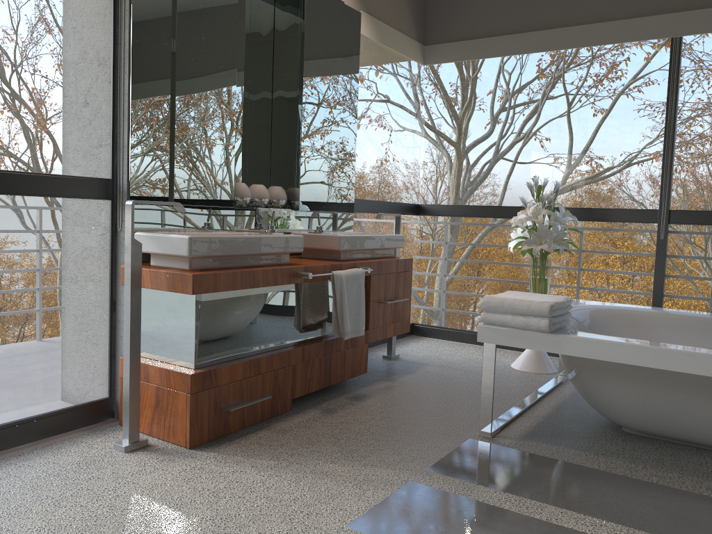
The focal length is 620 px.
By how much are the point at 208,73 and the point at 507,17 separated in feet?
8.36

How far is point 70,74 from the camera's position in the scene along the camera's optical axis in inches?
259

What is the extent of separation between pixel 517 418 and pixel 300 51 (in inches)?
93.2

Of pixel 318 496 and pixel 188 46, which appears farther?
pixel 188 46

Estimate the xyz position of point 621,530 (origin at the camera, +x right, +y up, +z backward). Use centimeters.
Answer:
(84, -85, -194)

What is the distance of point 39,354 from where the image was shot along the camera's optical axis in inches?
262

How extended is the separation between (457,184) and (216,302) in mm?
15118

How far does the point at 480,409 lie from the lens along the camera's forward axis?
276 cm

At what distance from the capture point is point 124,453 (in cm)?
241

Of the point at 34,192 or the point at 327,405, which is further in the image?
the point at 327,405

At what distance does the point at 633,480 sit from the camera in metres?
2.33

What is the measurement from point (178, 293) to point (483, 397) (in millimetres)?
1403

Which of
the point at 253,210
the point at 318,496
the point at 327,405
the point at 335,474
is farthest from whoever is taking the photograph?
the point at 253,210

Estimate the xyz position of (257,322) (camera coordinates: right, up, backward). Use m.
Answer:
(-0.45, -0.28, -2.84)

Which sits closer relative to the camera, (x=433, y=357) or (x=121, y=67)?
(x=121, y=67)

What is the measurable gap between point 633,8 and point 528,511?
11.3 ft

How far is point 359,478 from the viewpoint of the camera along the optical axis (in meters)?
2.27

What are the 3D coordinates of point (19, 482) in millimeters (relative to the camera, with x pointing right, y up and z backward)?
(-1159, -763, -2126)

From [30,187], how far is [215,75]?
106cm

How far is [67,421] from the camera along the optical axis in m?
2.61

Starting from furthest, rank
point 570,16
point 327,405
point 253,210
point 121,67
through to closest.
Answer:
point 570,16, point 253,210, point 327,405, point 121,67

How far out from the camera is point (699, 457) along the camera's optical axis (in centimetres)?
260

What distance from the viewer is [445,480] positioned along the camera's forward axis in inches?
89.6
